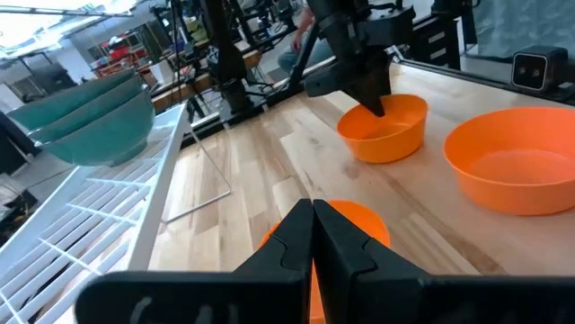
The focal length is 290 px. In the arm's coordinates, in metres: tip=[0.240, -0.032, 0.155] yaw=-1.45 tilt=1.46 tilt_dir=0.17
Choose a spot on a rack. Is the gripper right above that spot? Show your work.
Rack: pixel (86, 237)
Where the gripper would land: below the image
Gap right in the image ≈ -0.162 m
Gap up in the image ≈ 0.062 m
Image right, in the arm's axes = (cos(yaw), sin(yaw)) = (cos(-1.45), sin(-1.45)) = (0.121, -0.993)
Image up, in the arm's axes = (-sin(yaw), cos(yaw)) = (0.993, 0.121)
Move = gap right × image right + gap up × image up = -0.162 × (0.121, -0.993) + 0.062 × (0.993, 0.121) = (0.042, 0.168) m
Goal = tip + move = (0.240, -0.032) + (0.042, 0.168) = (0.282, 0.136) m
Length of the move = √(0.042² + 0.168²) = 0.173 m
Lined up (within 0.02 m)? 0.173 ≥ 0.02, so no
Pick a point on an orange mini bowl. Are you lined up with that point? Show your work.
Orange mini bowl: pixel (509, 148)
Where the gripper would land: below the image
Gap right in the image ≈ 0.184 m
Gap up in the image ≈ 0.196 m
Image right, in the arm's axes = (cos(yaw), sin(yaw)) = (cos(-1.45), sin(-1.45)) = (0.121, -0.993)
Image up, in the arm's axes = (-sin(yaw), cos(yaw)) = (0.993, 0.121)
Move = gap right × image right + gap up × image up = 0.184 × (0.121, -0.993) + 0.196 × (0.993, 0.121) = (0.217, -0.159) m
Goal = tip + move = (0.240, -0.032) + (0.217, -0.159) = (0.457, -0.191) m
Length of the move = √(0.217² + (-0.159)²) = 0.269 m
Lined up (within 0.02 m)? 0.269 ≥ 0.02, so no
